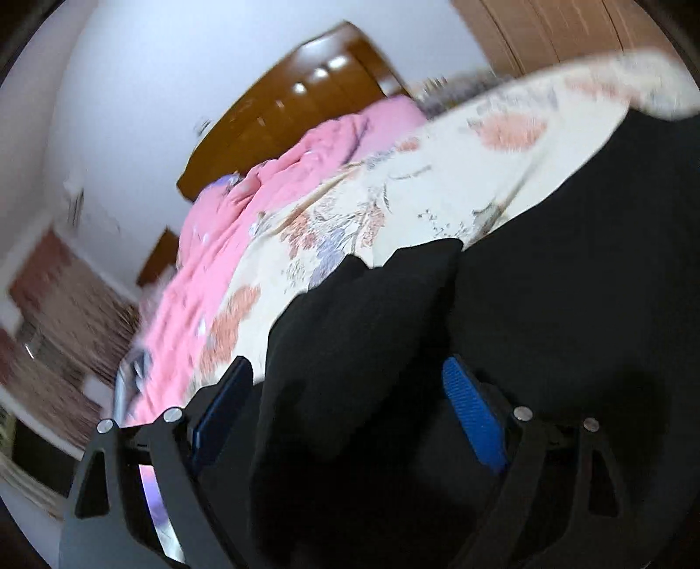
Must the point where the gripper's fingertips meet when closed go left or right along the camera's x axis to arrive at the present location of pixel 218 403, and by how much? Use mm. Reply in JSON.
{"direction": "left", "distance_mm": 43}

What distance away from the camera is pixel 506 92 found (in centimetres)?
31.6

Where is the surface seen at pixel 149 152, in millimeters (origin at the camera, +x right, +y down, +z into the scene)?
(-1754, -1208, 1676)

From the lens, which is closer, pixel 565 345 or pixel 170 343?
pixel 565 345

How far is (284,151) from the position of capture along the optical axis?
1560 millimetres

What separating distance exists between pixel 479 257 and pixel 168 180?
8.588ft

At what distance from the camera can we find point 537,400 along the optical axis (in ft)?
0.329

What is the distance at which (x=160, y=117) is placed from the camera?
1.459 meters

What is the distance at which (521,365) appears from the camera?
0.381 ft

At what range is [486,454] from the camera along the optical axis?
6.4 cm

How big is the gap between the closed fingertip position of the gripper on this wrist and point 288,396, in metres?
0.042

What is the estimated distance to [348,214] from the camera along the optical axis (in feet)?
1.314

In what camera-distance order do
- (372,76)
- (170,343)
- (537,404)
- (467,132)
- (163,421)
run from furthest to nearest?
1. (372,76)
2. (170,343)
3. (467,132)
4. (537,404)
5. (163,421)

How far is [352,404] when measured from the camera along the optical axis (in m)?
0.132

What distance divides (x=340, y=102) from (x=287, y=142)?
428 millimetres

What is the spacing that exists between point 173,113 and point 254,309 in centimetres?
215.5

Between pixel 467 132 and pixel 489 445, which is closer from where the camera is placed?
pixel 489 445

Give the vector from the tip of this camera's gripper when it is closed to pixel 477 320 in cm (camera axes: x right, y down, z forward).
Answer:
(7.7, -1.6, 1.8)

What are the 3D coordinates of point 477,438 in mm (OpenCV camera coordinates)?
(43, 50, 73)

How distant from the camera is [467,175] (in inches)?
10.60

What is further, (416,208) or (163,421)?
(416,208)

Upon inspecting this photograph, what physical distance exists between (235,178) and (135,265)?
94.65 inches

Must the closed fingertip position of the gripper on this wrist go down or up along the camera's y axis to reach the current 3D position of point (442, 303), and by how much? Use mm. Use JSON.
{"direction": "up", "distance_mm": 26}

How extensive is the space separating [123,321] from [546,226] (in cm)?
440.4

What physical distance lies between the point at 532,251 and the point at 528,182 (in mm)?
115

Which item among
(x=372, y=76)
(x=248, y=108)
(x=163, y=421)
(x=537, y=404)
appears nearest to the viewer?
(x=163, y=421)

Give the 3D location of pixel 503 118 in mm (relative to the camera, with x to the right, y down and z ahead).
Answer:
(223, -245, 283)
